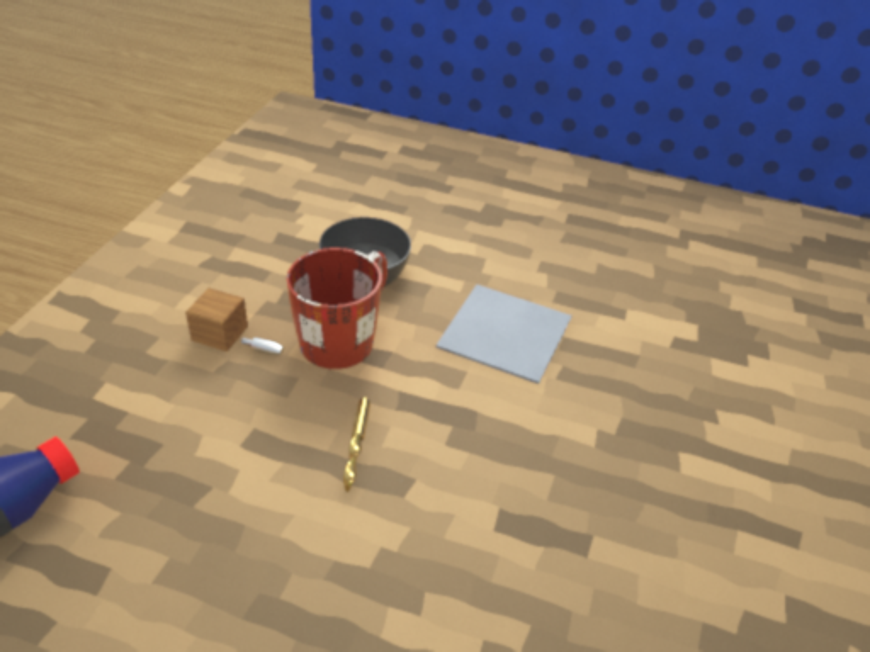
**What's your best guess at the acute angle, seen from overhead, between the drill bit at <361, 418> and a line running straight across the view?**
Approximately 85°

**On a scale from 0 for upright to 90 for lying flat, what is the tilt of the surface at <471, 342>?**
Approximately 90°

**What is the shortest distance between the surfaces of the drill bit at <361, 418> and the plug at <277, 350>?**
Approximately 8.5 cm

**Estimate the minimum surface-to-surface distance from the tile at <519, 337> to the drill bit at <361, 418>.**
Approximately 8.7 cm

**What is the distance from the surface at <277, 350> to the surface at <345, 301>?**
Approximately 7.4 cm

